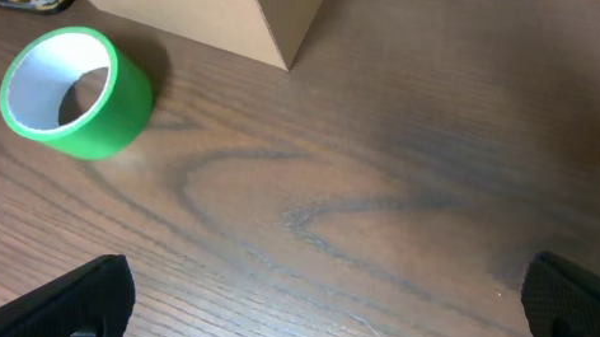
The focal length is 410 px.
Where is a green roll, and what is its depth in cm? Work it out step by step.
Location: (73, 51)
Endpoints: (24, 50), (125, 147)
Span in pixels = sqrt((125 - 24)**2 + (147 - 50)**2) = 140 px
True span ~ 9.8 cm
Depth = focal length * true span / span in pixels = 410 * 9.8 / 140 = 28.7 cm
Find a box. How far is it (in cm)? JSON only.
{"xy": [243, 13], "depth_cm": 26.0}
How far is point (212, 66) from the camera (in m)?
0.33
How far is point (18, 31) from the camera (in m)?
0.37
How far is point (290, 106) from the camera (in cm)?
31.3
